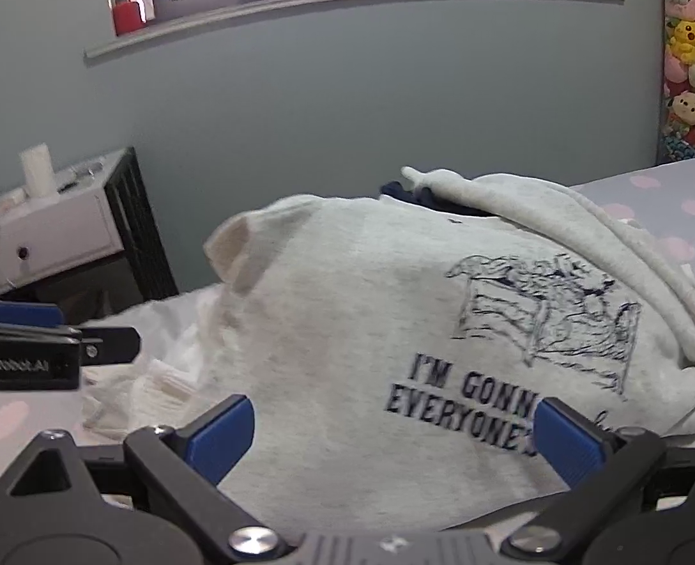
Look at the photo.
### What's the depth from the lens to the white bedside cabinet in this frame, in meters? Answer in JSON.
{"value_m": 0.865}

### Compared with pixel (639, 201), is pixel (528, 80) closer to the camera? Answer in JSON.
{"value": false}

